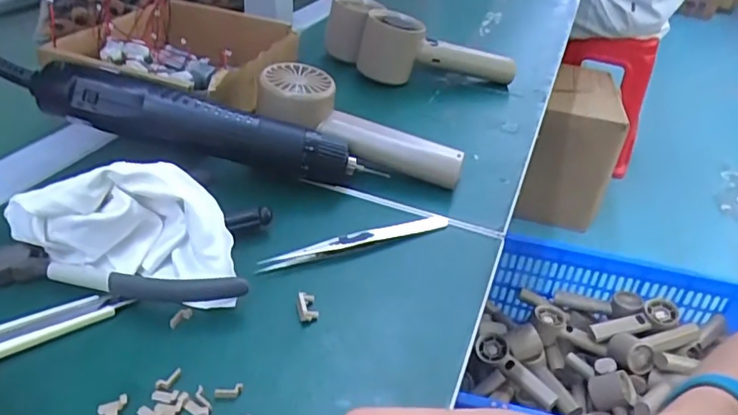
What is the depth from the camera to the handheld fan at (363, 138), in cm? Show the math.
Edges: (258, 78), (462, 166)
Real size across the view ≈ 16.8 cm
Apparent size = √((462 - 258)² + (166 - 78)²) = 222 px
Focal length ≈ 550 px
Depth = focal length · real size / apparent size = 550 · 16.8 / 222 = 41.6 cm
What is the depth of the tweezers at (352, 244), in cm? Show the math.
Edges: (257, 265), (447, 218)
Real size across the view ≈ 12.2 cm
Apparent size = √((447 - 257)² + (265 - 218)²) = 196 px
Depth = focal length · real size / apparent size = 550 · 12.2 / 196 = 34.2 cm
